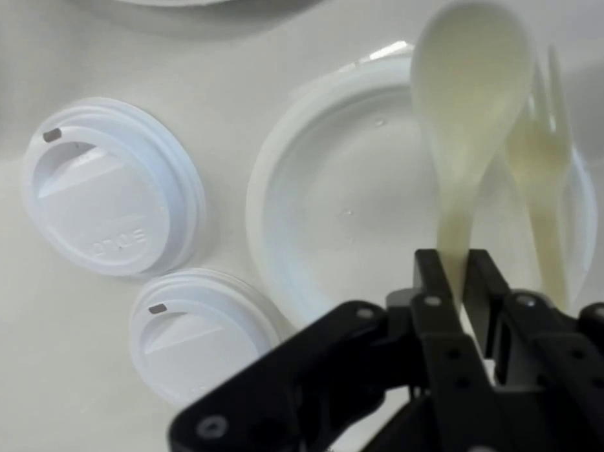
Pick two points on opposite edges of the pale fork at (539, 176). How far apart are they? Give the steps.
True span ≈ 8.3 cm
Edge pixels: (539, 65), (539, 273)
Apparent span = 273 - 65 = 208 px
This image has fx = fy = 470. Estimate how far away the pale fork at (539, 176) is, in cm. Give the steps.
Distance = focal length * true span / apparent span = 470 * 8.3 / 208 = 18.8 cm
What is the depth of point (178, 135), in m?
0.216
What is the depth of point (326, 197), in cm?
21.6
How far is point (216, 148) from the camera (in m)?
0.216
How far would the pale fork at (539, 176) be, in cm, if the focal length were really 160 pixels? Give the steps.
Distance = focal length * true span / apparent span = 160 * 8.3 / 208 = 6.4 cm
